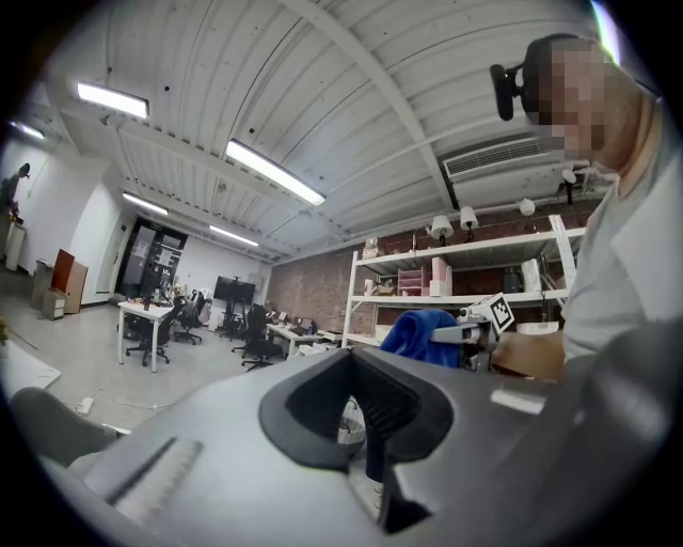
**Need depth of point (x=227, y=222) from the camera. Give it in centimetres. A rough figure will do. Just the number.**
332

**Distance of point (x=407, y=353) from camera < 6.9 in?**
no

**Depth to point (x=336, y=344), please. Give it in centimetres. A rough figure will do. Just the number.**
220

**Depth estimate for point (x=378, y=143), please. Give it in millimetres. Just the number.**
1383

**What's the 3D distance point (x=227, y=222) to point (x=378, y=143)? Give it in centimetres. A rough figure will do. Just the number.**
374

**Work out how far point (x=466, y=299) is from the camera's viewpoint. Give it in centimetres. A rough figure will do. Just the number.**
108

